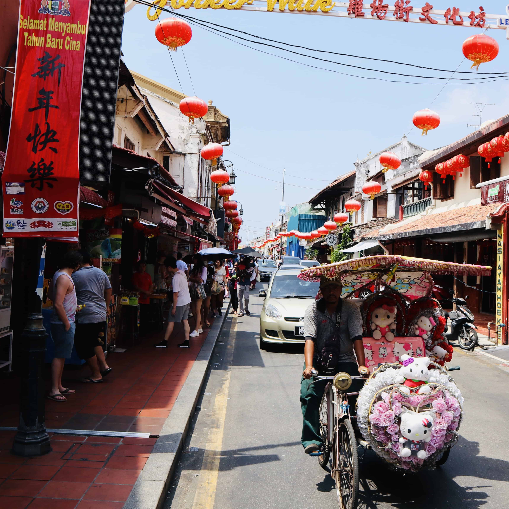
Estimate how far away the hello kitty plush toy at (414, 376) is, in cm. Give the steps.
Edges: (406, 355), (406, 394)
Real size ≈ 29.8 cm
Size in pixels = 394 - 355 = 39 px
Focal length ≈ 530 px
Depth = focal length × real size / size in pixels = 530 × 29.8 / 39 = 405.0 cm
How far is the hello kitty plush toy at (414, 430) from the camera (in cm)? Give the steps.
Edges: (412, 410), (405, 457)
Real size ≈ 34.3 cm
Size in pixels = √((412 - 405)² + (457 - 410)²) = 48 px
Depth = focal length × real size / size in pixels = 530 × 34.3 / 48 = 378.7 cm
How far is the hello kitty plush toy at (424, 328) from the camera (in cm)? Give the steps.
Edges: (430, 316), (419, 335)
Real size ≈ 22.6 cm
Size in pixels = √((430 - 419)² + (335 - 316)²) = 22 px
Depth = focal length × real size / size in pixels = 530 × 22.6 / 22 = 544.5 cm
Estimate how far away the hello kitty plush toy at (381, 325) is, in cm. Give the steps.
Edges: (387, 304), (387, 340)
Real size ≈ 35.8 cm
Size in pixels = 340 - 304 = 36 px
Depth = focal length × real size / size in pixels = 530 × 35.8 / 36 = 527.1 cm
